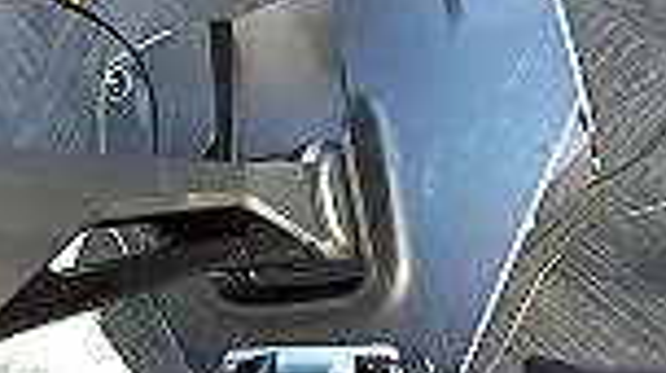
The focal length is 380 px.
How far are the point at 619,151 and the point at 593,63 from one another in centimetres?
13.9

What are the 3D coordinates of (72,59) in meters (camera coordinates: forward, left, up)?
(1.025, 0.698, 0.341)

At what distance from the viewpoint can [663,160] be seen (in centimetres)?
55.2

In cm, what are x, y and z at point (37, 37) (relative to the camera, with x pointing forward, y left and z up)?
(106.4, 82.3, 41.5)

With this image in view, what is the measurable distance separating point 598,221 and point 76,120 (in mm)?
1213

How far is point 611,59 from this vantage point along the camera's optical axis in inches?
22.32

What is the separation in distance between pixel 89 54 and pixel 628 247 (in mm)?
1245

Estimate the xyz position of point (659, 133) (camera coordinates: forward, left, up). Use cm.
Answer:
(54.9, -47.5, 7.7)

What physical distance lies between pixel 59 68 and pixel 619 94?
4.207ft

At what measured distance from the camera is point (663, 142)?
1.801 feet

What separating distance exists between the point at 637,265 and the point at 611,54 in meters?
0.317

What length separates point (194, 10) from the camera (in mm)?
895

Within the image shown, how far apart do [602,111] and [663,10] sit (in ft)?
0.533

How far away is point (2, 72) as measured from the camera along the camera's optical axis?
44.28 inches

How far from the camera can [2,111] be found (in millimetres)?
1137

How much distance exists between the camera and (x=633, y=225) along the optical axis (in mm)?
563

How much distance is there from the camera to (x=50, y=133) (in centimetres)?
107.1

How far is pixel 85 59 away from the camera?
1009mm
